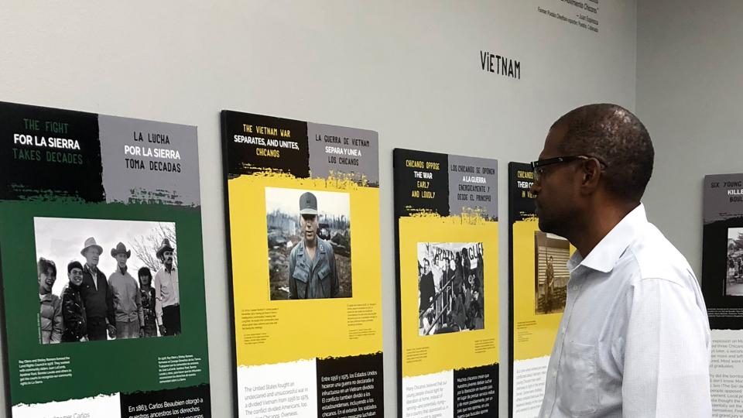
the shirt collar at pixel 611,244 distance from lens: 3.9 feet
